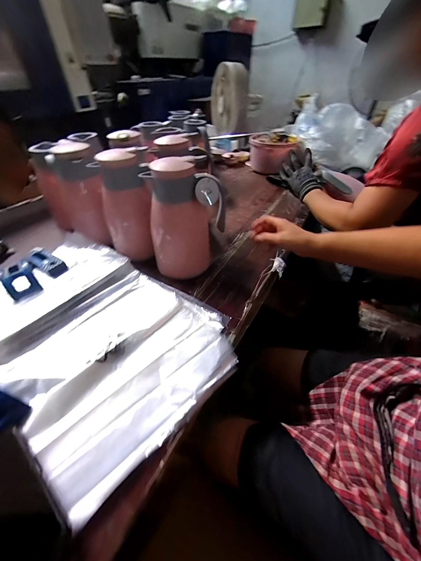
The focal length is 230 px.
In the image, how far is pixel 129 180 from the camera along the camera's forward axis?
541 millimetres

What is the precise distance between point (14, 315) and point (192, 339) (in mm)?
375

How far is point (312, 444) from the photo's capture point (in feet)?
1.291

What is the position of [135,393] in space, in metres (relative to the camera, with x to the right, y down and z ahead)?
(-0.119, 0.179, 0.361)

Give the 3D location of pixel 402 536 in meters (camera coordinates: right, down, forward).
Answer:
(0.243, 0.325, 0.287)

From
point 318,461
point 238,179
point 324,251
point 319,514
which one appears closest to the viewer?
point 319,514

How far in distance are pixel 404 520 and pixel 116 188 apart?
749mm

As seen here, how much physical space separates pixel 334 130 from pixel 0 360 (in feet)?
4.600

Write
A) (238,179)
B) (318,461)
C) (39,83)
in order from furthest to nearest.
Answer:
(39,83) → (238,179) → (318,461)

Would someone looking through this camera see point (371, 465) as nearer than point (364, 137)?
Yes

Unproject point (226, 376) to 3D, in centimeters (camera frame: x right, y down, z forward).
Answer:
(2.8, 16.7, 39.3)

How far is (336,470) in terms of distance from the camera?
1.183 feet

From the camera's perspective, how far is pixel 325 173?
755 millimetres

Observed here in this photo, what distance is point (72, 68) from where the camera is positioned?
1.686 m

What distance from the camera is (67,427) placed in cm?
32.7

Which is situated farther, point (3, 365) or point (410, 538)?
point (3, 365)

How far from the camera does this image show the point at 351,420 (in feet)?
1.261

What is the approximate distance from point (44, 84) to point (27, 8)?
0.351m

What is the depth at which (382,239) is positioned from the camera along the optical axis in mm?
394

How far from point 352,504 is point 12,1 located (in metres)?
2.539

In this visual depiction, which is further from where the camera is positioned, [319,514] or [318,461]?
[318,461]

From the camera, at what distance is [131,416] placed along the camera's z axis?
1.124 feet

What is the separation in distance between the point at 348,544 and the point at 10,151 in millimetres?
2328
